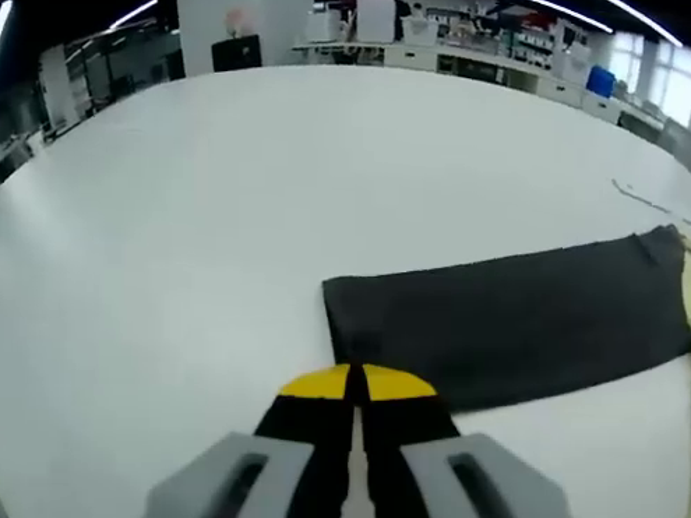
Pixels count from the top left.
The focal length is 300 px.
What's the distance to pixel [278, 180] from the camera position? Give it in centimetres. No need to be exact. 27
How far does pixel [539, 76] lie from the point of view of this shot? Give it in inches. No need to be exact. 59
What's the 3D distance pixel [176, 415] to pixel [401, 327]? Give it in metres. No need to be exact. 0.13
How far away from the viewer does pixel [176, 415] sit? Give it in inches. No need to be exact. 5
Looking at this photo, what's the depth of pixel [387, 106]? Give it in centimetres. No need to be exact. 45
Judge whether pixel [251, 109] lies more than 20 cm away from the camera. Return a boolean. True
